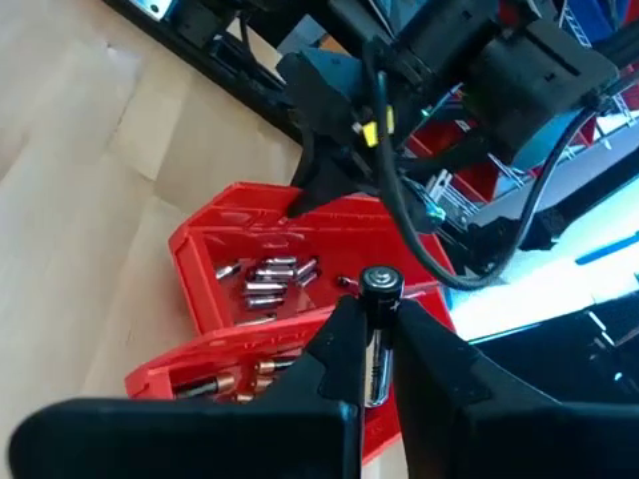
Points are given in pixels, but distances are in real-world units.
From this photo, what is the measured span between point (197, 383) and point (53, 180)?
18.4 centimetres

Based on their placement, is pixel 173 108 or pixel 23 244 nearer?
pixel 23 244

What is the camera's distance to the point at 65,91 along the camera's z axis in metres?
0.363

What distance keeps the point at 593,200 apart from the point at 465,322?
6.949 feet

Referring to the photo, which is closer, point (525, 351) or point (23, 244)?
point (23, 244)

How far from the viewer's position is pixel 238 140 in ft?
1.639

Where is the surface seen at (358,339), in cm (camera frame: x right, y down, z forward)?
(0.8, 1.9, 8.3)

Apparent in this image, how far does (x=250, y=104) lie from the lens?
541 mm

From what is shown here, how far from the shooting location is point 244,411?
3.6 cm

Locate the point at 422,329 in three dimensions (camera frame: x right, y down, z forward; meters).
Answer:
(0.021, 0.018, 0.085)

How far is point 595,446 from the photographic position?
3.5 cm

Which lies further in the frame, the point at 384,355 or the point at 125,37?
the point at 125,37

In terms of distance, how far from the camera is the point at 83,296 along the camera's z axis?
295 mm

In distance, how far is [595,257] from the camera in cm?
345.4

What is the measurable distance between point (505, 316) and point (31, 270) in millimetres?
3284

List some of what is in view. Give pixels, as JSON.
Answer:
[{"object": "single battery", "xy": [376, 349]}]

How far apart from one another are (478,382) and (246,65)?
1.790 ft

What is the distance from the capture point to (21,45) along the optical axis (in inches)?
13.91
